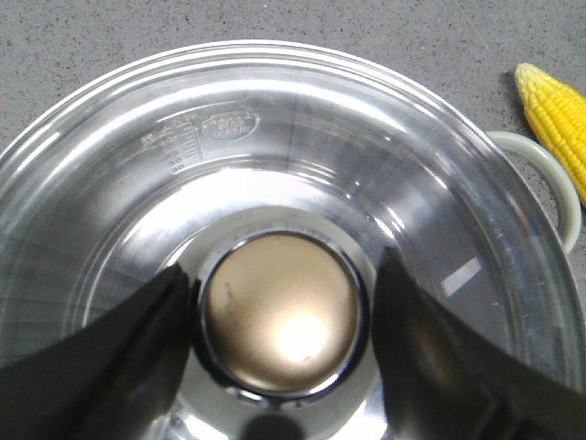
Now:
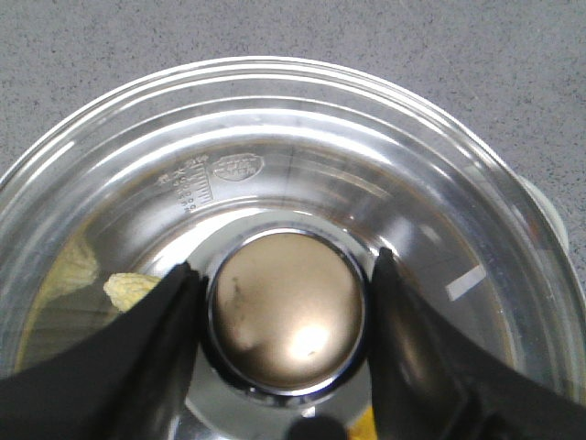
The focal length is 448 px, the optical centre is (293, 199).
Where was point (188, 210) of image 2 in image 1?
[176, 170]
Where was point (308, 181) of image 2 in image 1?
[306, 143]
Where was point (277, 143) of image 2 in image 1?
[274, 103]
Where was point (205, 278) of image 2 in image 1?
[197, 281]
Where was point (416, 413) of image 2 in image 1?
on the gripper
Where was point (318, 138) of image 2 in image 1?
[319, 99]
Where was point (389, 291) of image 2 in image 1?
on the gripper
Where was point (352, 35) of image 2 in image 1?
out of view
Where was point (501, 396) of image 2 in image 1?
on the gripper
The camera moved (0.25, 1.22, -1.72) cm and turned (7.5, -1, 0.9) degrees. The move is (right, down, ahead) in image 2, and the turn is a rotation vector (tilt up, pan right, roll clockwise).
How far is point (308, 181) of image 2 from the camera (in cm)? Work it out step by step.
In image 1: (306, 143)
Lens distortion: small
Corrected for the turn = (306, 143) rotated by (-7.5, 1, -0.9) degrees = (313, 202)
Disparity in y = 202 - 181 = 21 px
Pixels from centre = 202 - 199 = 3 px
Depth = (focal length * move down - pixels from centre * move ahead) / disparity = (448 * 1.22 - 3 * (-1.72)) / 21 = (546.56 - (-5.16)) / 21 = 551.72 / 21 = 26.3 cm
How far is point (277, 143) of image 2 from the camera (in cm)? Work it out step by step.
In image 1: (274, 103)
Lens distortion: small
Corrected for the turn = (274, 103) rotated by (-7.5, 1, -0.9) degrees = (281, 163)
Disparity in y = 163 - 143 = 20 px
Pixels from centre = 163 - 199 = -36 px
Depth = (focal length * move down - pixels from centre * move ahead) / disparity = (448 * 1.22 - (-36) * (-1.72)) / 20 = (546.56 - 61.92) / 20 = 484.64 / 20 = 24.2 cm
